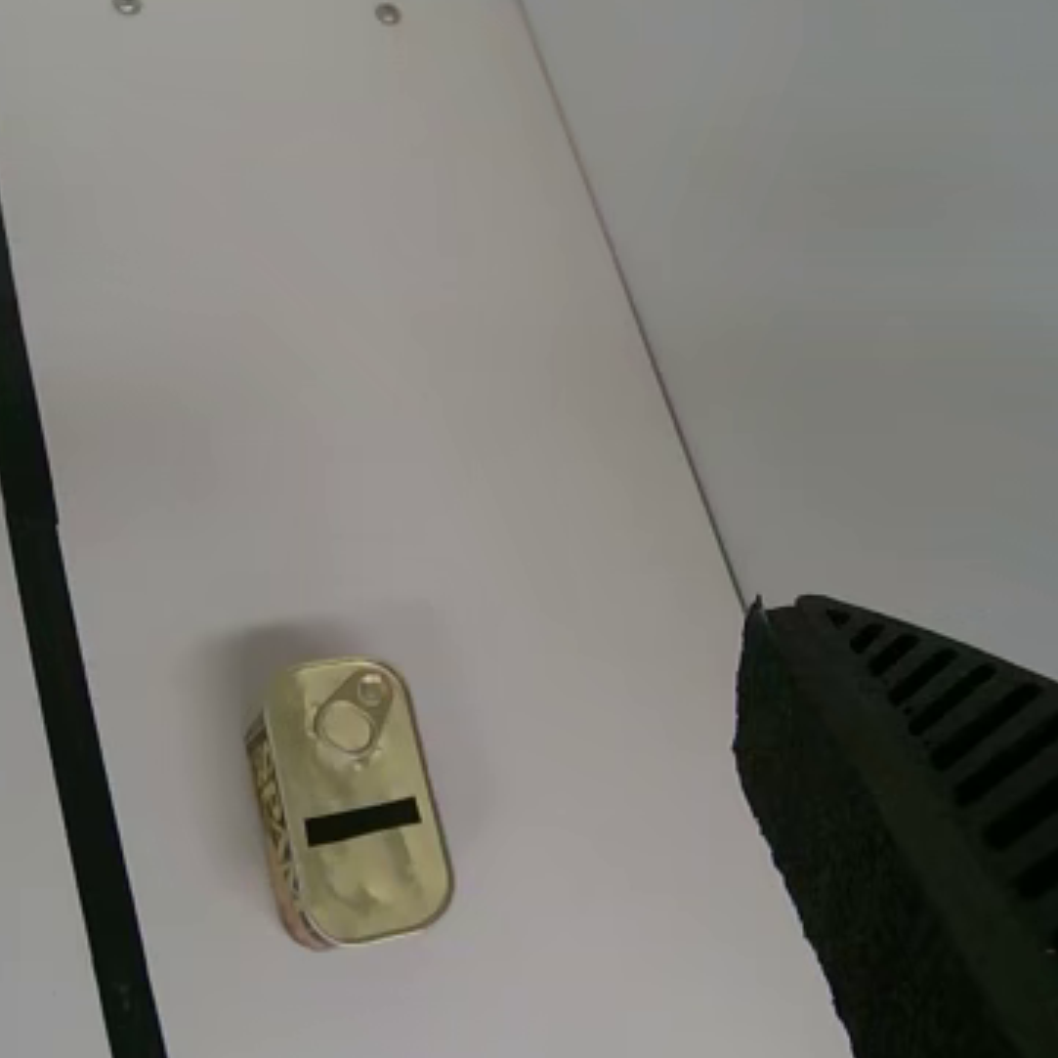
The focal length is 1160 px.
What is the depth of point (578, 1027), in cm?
45.0
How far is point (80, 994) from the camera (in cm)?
39.8
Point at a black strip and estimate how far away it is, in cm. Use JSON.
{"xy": [106, 895], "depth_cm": 41.3}
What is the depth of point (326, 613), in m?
0.48
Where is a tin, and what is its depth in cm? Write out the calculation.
Pixel: (332, 742)
Opposite edges: (311, 662), (377, 939)
Span in pixels = sqrt((377 - 311)^2 + (939 - 662)^2) = 285 px
True span ≈ 9.9 cm
Distance from the camera = focal length * true span / span in pixels = 1160 * 9.9 / 285 = 40.3 cm
